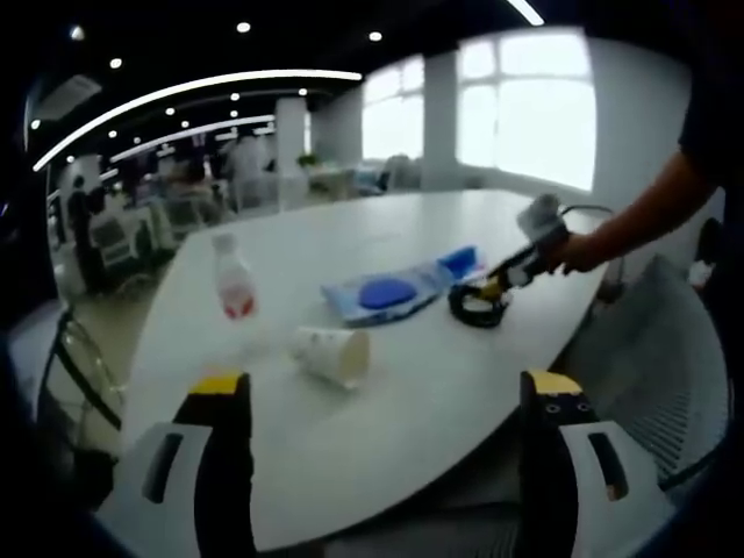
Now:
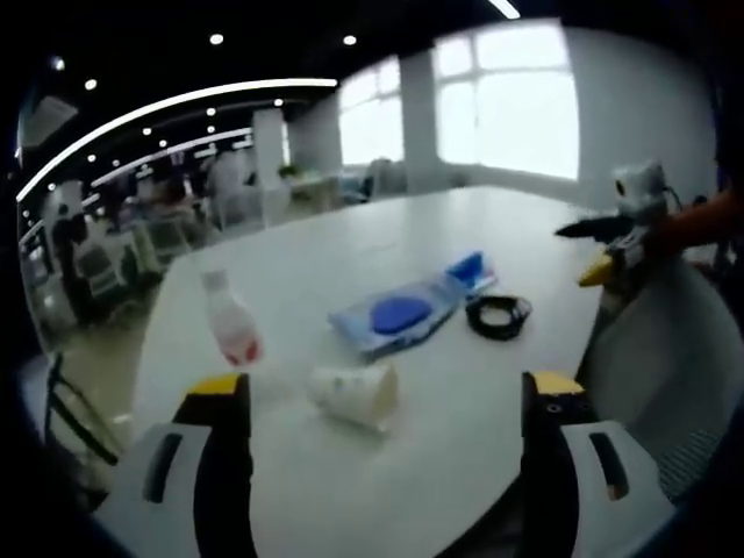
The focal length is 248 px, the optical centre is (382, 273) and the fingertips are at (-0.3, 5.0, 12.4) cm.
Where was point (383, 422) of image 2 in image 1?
[351, 381]
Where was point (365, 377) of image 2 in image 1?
[338, 335]
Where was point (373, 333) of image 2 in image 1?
[359, 306]
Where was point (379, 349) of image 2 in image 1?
[361, 319]
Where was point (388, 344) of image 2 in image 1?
[370, 316]
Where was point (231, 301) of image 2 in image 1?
[238, 264]
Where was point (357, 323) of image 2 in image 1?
[346, 297]
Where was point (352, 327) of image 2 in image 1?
[341, 299]
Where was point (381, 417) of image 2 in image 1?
[351, 377]
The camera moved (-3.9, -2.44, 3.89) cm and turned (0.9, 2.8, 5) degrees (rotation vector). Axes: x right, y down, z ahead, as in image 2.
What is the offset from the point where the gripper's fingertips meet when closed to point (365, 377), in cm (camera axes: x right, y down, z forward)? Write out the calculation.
Match in image 1: (338, 335)
Lens distortion: small
Without the rotation = (338, 335) rotated by (-0.9, -2.8, -5) degrees = (331, 344)
Shift in x = 331 − 365 = -34 px
Pixels from centre = 331 − 382 = -51 px
Depth = (focal length × move right − pixels from centre × move ahead) / shift = (248 × (-3.9) − (-51) × 3.89) / (-34) = (-967.2 − (-198.39)) / (-34) = -768.81 / (-34) = 22.6 cm
Right of the camera ≈ -1.6 cm
Down from the camera ≈ 10.2 cm
Offset = (right, down, depth) − fingertips = (-1.6, 10.2, 22.6) − (-0.3, 5.0, 12.4) = (-1.3, 5.2, 10.2) cm
Between the fingers? no
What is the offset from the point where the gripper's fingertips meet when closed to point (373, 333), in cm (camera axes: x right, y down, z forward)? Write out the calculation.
Match in image 1: (359, 306)
Lens distortion: small
Without the rotation = (359, 306) rotated by (-0.9, -2.8, -5) degrees = (350, 313)
Shift in x = 350 − 373 = -23 px
Pixels from centre = 350 − 382 = -32 px
Depth = (focal length × move right − pixels from centre × move ahead) / shift = (248 × (-3.9) − (-32) × 3.89) / (-23) = (-967.2 − (-124.48)) / (-23) = -842.72 / (-23) = 36.6 cm
Right of the camera ≈ -1.3 cm
Down from the camera ≈ 9.1 cm
Offset = (right, down, depth) − fingertips = (-1.3, 9.1, 36.6) − (-0.3, 5.0, 12.4) = (-1.0, 4.1, 24.2) cm
Between the fingers? no
